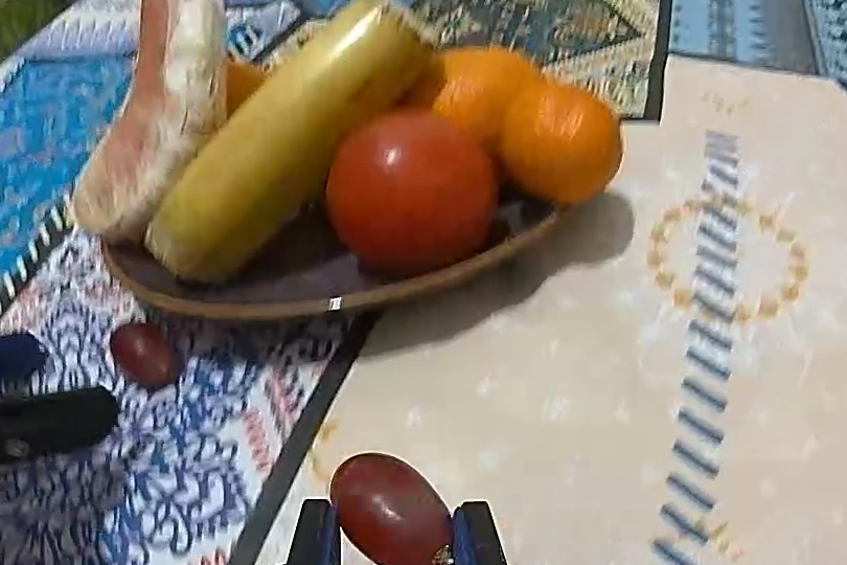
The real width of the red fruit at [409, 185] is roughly 0.05 m.
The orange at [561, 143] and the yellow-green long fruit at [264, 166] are 0.09 m apart.
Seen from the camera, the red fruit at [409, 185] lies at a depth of 0.17 m.
